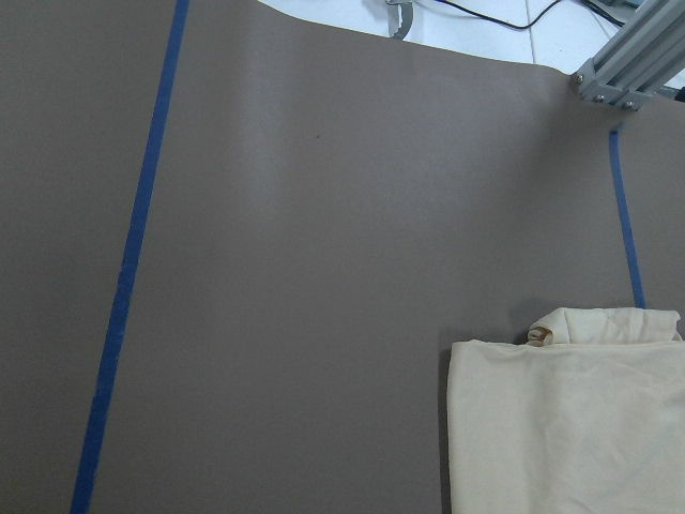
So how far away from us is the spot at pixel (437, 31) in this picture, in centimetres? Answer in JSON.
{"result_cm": 61.2}
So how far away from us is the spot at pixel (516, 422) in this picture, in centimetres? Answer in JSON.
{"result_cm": 35.4}
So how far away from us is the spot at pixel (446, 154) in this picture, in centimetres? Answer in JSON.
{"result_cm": 42.1}
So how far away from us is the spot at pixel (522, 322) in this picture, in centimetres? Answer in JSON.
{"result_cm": 38.6}
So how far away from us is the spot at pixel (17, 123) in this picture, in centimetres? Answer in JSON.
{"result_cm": 34.8}
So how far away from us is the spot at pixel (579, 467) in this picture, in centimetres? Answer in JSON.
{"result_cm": 35.0}
